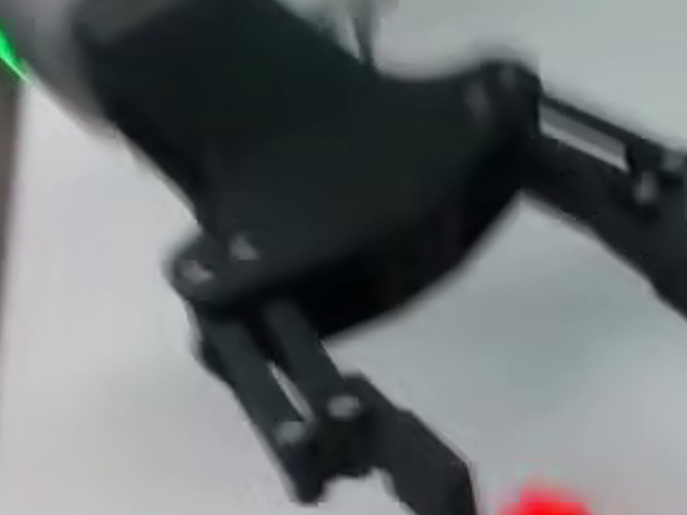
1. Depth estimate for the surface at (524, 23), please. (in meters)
I'd estimate 0.573 meters.
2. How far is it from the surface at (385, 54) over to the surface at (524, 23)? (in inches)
Approximately 2.2 inches.
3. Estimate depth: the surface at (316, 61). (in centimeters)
The surface at (316, 61) sits about 34.5 centimeters away.
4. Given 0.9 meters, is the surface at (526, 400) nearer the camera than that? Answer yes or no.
Yes
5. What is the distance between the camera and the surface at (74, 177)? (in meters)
Its depth is about 0.590 meters.
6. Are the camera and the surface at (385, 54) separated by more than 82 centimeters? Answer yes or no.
No
